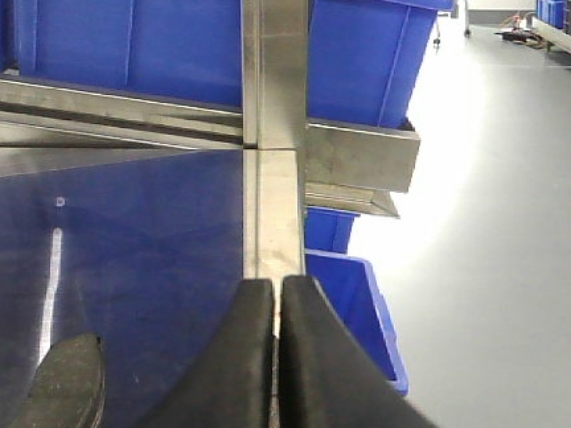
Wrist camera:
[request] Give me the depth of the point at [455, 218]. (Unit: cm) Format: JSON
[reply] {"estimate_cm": 217}
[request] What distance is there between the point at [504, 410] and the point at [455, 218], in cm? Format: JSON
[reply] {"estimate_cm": 84}
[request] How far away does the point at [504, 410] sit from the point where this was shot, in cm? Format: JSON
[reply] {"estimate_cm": 144}
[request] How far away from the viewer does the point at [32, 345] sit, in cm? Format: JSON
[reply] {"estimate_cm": 38}
